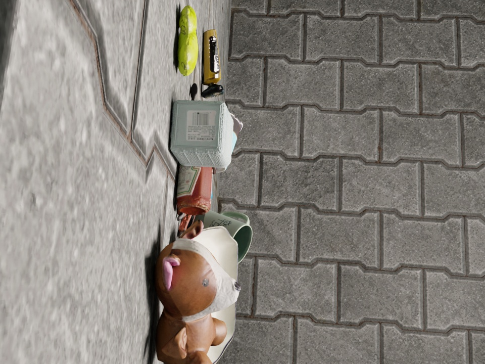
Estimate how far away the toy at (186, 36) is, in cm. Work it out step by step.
Edges: (187, 5), (187, 76)
Actual size across the line of sight ≈ 10.7 cm
Apparent size = 76 − 5 = 71 px
Focal length ≈ 460 px
Depth = focal length × actual size ÷ apparent size = 460 × 10.7 ÷ 71 = 69.3 cm
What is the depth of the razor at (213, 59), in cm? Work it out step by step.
Edges: (212, 29), (212, 97)
Actual size across the line of sight ≈ 16.8 cm
Apparent size = 97 − 29 = 68 px
Depth = focal length × actual size ÷ apparent size = 460 × 16.8 ÷ 68 = 113.6 cm
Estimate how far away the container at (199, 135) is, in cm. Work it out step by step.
Edges: (217, 101), (218, 172)
Actual size across the line of sight ≈ 10.9 cm
Apparent size = √((218 − 217)² + (172 − 101)²) = 71 px
Depth = focal length × actual size ÷ apparent size = 460 × 10.9 ÷ 71 = 70.6 cm
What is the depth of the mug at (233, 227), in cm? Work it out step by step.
Edges: (196, 216), (241, 261)
Actual size across the line of sight ≈ 12.5 cm
Apparent size = √((241 − 196)² + (261 − 216)²) = 64 px
Depth = focal length × actual size ÷ apparent size = 460 × 12.5 ÷ 64 = 89.8 cm
